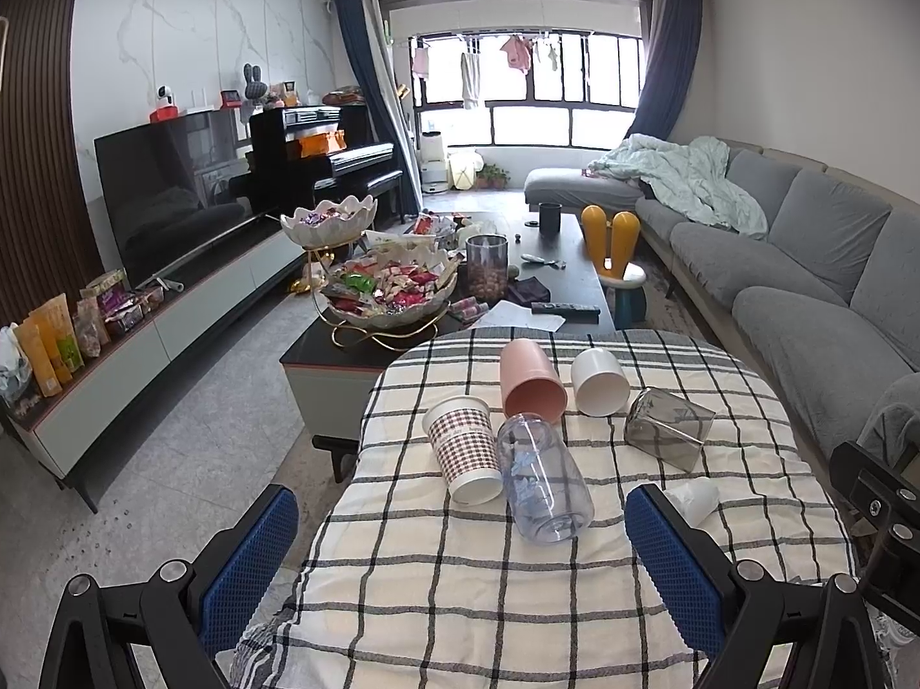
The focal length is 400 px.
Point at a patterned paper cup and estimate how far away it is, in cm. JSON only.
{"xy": [463, 449], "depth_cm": 36.2}
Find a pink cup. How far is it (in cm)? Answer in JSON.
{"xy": [530, 379], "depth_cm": 41.7}
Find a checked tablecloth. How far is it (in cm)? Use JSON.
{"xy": [466, 615], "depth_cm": 28.1}
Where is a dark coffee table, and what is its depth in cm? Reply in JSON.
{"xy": [569, 259], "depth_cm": 115.7}
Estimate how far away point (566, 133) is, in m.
3.904
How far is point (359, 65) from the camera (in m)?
2.540
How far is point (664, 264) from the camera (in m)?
1.951
